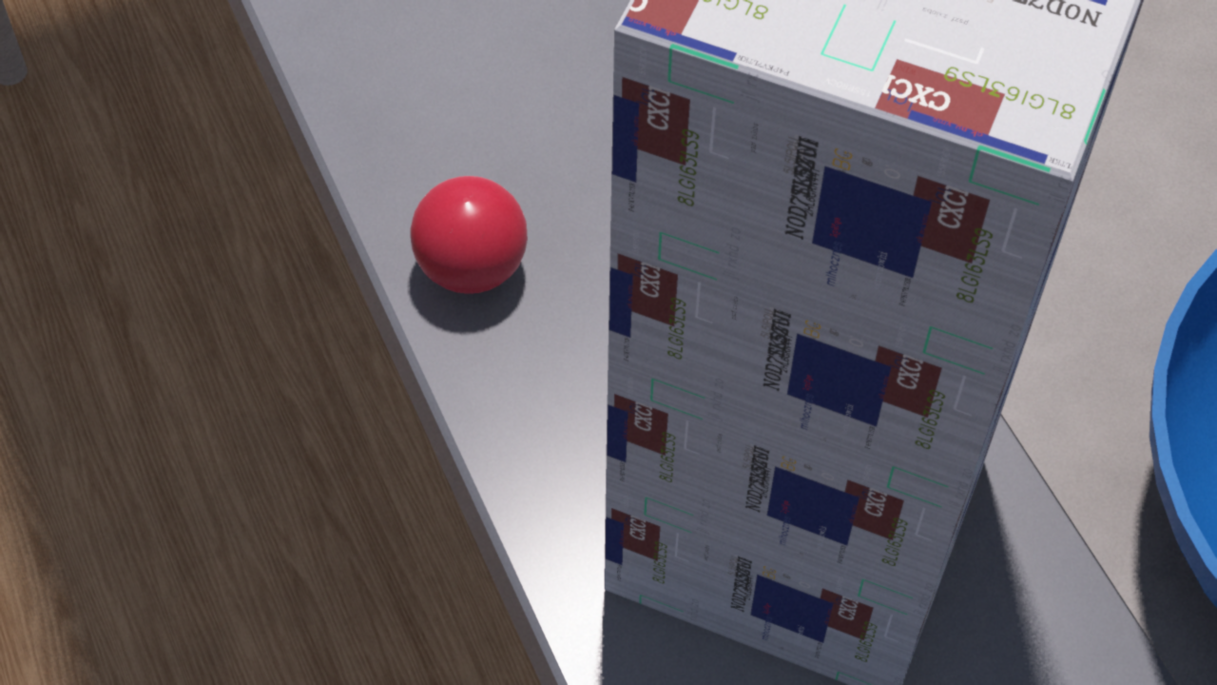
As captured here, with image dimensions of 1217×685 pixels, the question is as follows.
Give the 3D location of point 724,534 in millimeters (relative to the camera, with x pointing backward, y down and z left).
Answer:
(-452, 42, -26)

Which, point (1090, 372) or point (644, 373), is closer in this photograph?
point (644, 373)

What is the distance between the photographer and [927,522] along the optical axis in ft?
1.351

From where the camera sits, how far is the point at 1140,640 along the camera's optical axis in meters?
0.497

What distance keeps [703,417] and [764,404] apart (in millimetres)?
18

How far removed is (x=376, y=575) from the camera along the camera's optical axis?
4.814ft

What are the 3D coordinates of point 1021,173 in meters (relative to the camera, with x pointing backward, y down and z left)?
(-0.314, -0.026, -0.064)

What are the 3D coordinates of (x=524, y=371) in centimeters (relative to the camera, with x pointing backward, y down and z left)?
(-53.6, 0.8, 2.2)

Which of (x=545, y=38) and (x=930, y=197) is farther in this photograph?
(x=545, y=38)

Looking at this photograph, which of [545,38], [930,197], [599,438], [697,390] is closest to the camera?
[930,197]

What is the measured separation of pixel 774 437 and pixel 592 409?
12.7 centimetres

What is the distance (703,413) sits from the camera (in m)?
0.413

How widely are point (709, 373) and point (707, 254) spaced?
0.040 meters

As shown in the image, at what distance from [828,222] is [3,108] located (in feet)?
4.789

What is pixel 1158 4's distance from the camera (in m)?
0.605

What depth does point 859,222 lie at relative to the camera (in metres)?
0.340

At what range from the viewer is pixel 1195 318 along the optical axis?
50.3cm

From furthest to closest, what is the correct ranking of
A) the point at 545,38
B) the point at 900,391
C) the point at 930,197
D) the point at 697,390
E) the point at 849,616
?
the point at 545,38 → the point at 849,616 → the point at 697,390 → the point at 900,391 → the point at 930,197

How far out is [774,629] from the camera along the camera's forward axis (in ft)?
1.578

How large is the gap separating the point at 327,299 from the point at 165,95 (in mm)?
251

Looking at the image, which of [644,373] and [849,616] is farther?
[849,616]

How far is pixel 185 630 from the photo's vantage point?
1.443 metres

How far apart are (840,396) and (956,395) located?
2.5 cm
